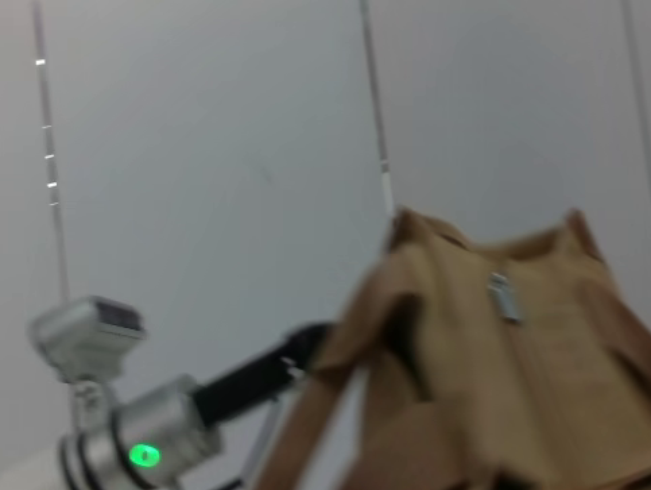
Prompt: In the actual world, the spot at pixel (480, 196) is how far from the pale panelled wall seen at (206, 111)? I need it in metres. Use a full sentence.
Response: A string stretched from the spot at pixel (480, 196) to the pale panelled wall seen at (206, 111) would measure 0.318 m.

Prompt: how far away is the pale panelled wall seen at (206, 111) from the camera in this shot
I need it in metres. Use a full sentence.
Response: The pale panelled wall seen at (206, 111) appears at a camera distance of 0.914 m.

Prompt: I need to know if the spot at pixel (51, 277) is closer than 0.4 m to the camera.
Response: no

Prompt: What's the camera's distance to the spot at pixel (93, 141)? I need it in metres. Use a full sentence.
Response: As far as I can tell, the spot at pixel (93, 141) is 0.896 m from the camera.

